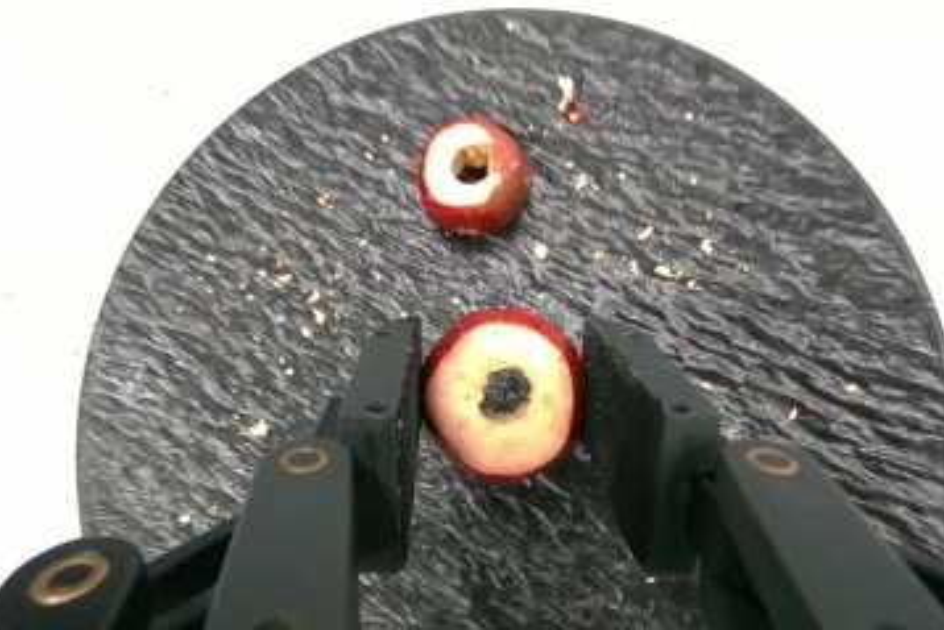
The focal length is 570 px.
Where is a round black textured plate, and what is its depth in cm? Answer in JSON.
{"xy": [702, 228], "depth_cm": 14.1}
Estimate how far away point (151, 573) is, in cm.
6.1
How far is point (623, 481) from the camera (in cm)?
8.3
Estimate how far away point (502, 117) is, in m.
0.158
